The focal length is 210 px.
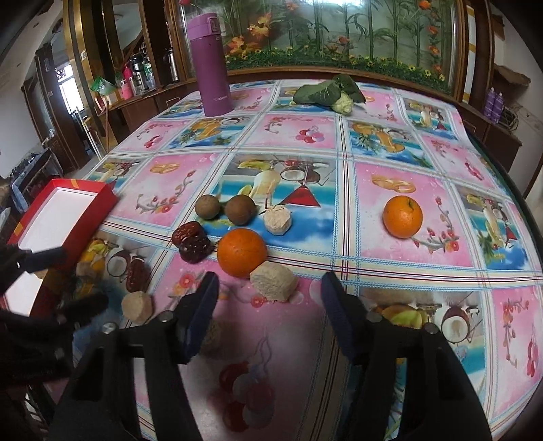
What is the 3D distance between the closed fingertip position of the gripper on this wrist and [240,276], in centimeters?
2.0

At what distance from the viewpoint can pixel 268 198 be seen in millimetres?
197

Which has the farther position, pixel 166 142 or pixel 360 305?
pixel 166 142

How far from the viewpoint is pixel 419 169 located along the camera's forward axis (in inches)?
8.35

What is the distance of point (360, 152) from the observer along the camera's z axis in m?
0.240

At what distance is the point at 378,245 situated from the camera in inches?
5.93

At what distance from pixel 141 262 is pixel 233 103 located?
415 mm

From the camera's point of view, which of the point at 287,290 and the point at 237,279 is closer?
the point at 287,290

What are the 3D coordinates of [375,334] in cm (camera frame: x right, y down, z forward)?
(4.0, 4.2, 6.3)

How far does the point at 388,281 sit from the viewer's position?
5.10 inches

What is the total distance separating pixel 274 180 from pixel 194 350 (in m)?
0.177

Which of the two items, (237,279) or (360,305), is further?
(237,279)

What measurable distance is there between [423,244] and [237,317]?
16.1 cm

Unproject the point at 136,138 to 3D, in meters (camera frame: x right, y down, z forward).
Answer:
(-0.285, -0.186, 0.359)

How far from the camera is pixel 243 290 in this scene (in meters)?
0.138

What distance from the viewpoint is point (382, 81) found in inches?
32.67

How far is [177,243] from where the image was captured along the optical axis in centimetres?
15.5

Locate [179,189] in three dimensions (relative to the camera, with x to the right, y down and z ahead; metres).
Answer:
(-0.103, -0.039, 0.223)

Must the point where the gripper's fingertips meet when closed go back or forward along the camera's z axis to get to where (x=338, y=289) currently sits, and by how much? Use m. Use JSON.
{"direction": "back", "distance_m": 0.035}

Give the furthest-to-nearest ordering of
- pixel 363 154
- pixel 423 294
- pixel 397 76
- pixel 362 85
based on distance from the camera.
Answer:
pixel 397 76 > pixel 362 85 > pixel 363 154 > pixel 423 294

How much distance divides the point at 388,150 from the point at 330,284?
0.781 ft

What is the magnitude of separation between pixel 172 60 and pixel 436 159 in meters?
1.697

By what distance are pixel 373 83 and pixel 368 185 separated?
110.8 centimetres

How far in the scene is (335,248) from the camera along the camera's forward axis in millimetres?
154

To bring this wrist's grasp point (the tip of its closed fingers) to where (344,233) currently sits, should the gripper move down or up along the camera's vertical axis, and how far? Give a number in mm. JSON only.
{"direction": "up", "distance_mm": 29}

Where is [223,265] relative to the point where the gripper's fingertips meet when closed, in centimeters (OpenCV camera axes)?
(-3.0, -1.0, 0.2)

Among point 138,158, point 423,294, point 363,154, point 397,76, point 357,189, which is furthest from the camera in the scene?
point 397,76
